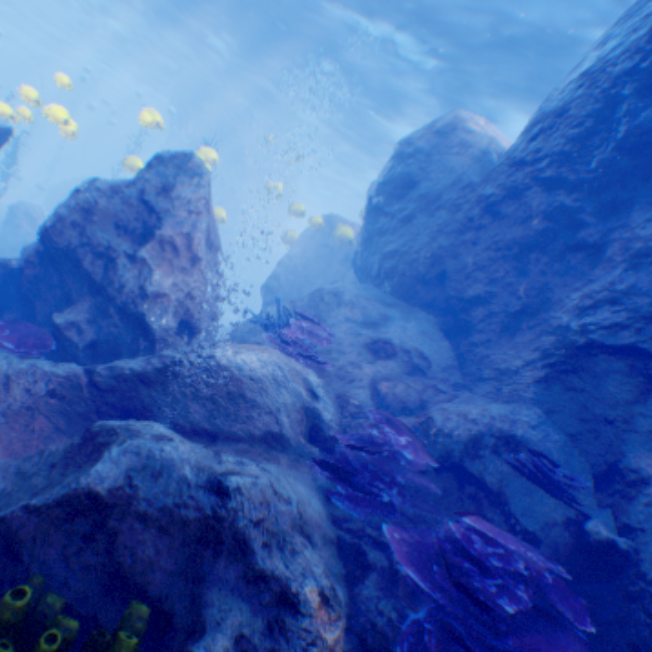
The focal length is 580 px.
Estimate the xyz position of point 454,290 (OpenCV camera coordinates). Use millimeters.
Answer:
(2045, -521, 9907)

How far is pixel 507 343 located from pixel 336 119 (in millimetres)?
27267

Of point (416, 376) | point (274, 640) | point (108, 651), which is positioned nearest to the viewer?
point (108, 651)

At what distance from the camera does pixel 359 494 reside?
6.41 meters

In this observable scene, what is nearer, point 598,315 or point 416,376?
point 598,315

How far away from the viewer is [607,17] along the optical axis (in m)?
14.8

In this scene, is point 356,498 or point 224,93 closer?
point 356,498

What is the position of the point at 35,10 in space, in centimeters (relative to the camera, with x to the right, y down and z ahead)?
(-2226, -2377, 4481)

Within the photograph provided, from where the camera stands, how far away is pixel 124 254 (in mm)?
7779

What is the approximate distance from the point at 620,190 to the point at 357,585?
6171mm

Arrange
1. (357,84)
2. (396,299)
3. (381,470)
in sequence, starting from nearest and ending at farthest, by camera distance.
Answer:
(381,470) → (396,299) → (357,84)

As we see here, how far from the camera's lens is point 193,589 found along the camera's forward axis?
396 cm

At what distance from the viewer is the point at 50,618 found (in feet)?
10.9

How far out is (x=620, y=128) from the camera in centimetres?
815

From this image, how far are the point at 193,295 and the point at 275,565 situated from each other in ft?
16.4

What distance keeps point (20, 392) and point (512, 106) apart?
771 inches

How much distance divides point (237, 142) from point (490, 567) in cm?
3897

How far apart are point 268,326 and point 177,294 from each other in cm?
205

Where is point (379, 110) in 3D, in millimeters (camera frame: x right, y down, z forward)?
(2291, -9748, 28359)

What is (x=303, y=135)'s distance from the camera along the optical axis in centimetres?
4073

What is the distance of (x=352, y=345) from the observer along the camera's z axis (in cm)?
960

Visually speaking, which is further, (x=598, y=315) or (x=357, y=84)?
(x=357, y=84)

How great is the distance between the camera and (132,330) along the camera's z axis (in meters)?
7.71
